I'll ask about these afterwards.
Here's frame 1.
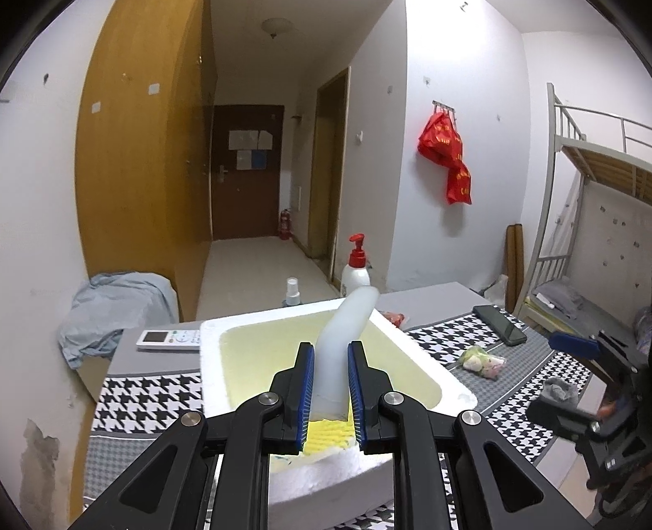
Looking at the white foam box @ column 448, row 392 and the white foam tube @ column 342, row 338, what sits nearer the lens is the white foam tube.
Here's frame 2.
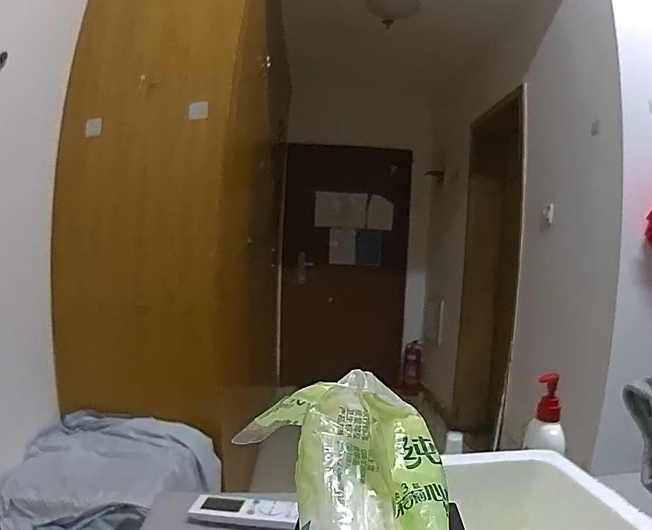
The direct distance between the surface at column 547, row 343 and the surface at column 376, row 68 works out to 2.56 m.
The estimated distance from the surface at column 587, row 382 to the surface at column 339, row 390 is 1.70 m.
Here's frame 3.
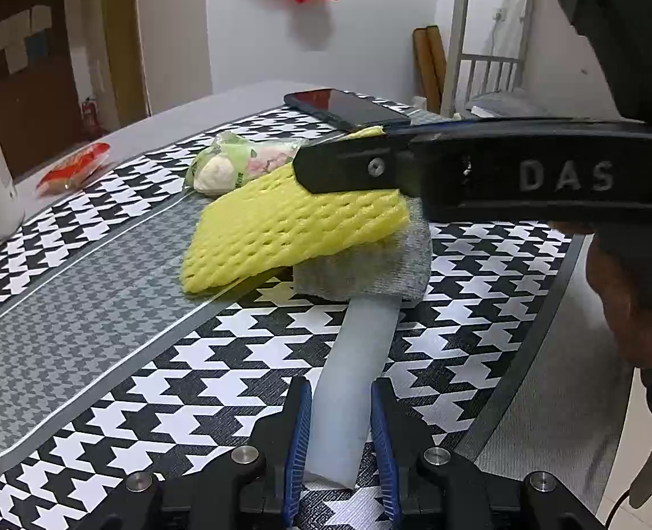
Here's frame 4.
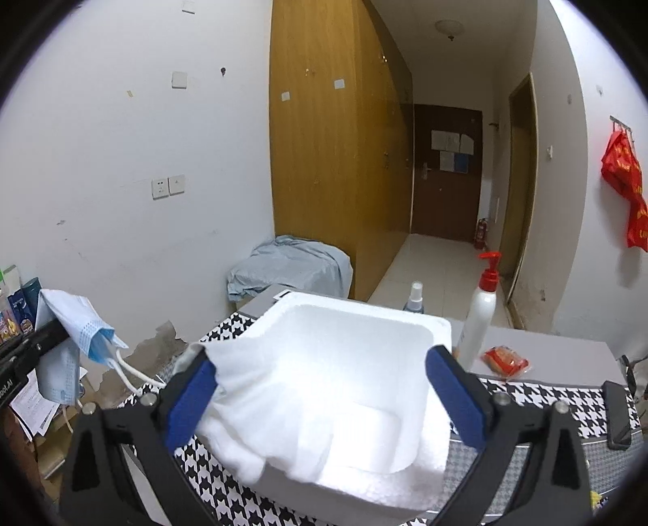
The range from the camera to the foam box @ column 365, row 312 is 0.24 m.
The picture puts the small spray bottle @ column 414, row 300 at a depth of 0.36 m.
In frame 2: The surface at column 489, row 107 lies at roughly 2.68 m from the camera.
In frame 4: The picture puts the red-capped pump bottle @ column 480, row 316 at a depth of 0.29 m.
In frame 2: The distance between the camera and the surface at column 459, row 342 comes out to 2.97 m.
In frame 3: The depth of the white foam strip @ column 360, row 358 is 0.13 m.
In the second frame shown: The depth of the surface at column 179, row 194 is 1.45 m.
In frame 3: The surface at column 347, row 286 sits 0.15 m from the camera.
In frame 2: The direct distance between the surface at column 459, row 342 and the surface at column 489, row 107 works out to 1.51 m.
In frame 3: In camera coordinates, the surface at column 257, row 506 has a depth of 0.06 m.
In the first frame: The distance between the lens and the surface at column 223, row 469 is 0.04 m.
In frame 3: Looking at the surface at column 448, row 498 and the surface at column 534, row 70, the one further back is the surface at column 534, row 70.
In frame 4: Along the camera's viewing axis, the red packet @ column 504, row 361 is 0.32 m out.
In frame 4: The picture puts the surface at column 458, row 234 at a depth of 3.39 m.
